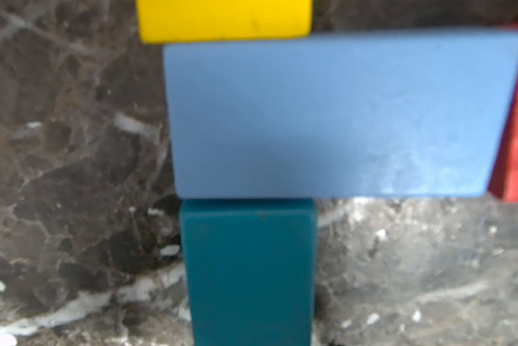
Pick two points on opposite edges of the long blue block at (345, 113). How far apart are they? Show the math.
Actual size ≈ 5.8 cm
Edges: (169, 116), (508, 111)
Apparent size = √((508 - 169)² + (116 - 111)²) = 339 px
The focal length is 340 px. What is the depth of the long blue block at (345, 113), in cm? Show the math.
Depth = focal length · actual size / apparent size = 340 · 5.8 / 339 = 5.8 cm
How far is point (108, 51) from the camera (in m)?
0.073
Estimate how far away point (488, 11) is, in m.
0.065
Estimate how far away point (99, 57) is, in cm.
7.4
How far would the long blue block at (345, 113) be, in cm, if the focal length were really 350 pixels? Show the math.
Depth = focal length · actual size / apparent size = 350 · 5.8 / 339 = 6.0 cm
